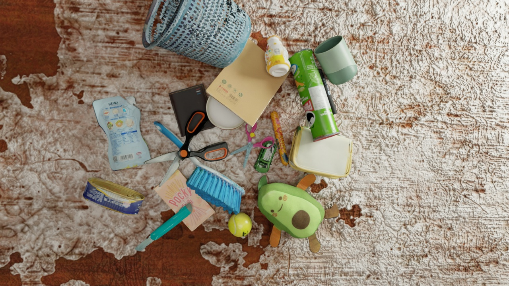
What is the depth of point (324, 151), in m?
0.977
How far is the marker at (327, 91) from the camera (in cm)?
101.0
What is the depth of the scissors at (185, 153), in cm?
93.6
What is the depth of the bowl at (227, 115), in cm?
96.2
